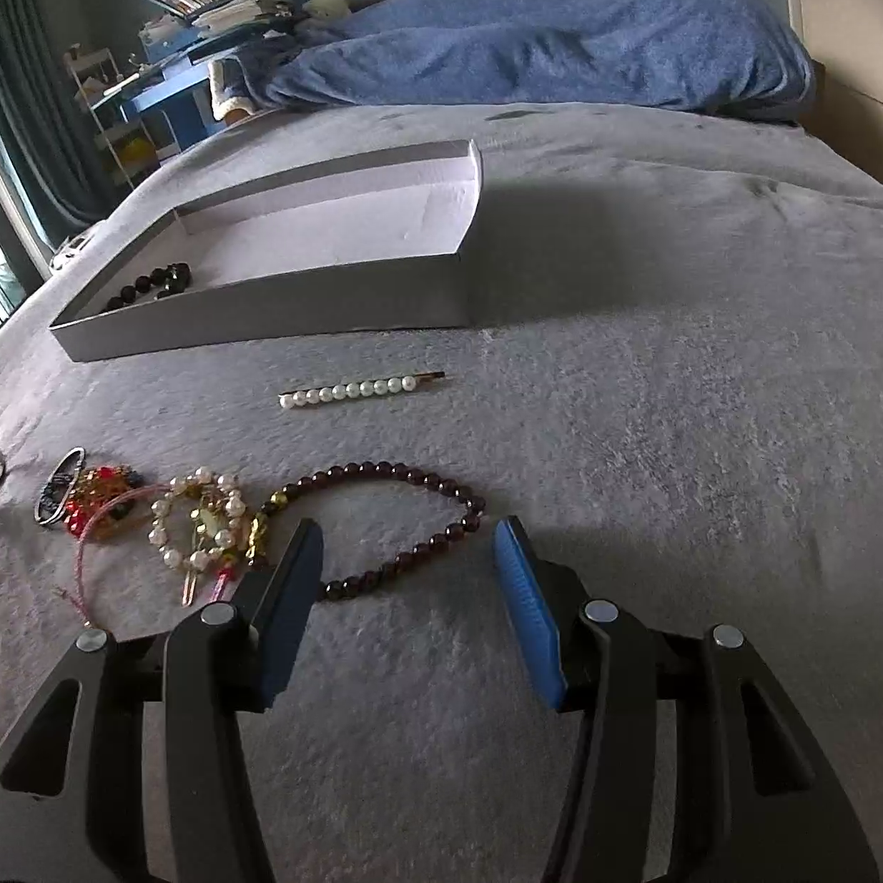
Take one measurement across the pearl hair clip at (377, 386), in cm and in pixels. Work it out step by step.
Real span: about 6.8 cm
Opposite edges: (278, 401), (444, 377)
Span in pixels = sqrt((444 - 278)^2 + (401 - 377)^2) = 168 px
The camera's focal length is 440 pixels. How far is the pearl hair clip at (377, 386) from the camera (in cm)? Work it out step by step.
Distance from the camera = focal length * real span / span in pixels = 440 * 6.8 / 168 = 17.8 cm
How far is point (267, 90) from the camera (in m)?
0.79
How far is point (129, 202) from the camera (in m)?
0.56
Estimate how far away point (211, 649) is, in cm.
6.4
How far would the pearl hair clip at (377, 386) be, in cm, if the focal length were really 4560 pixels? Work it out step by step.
Distance from the camera = focal length * real span / span in pixels = 4560 * 6.8 / 168 = 184.6 cm
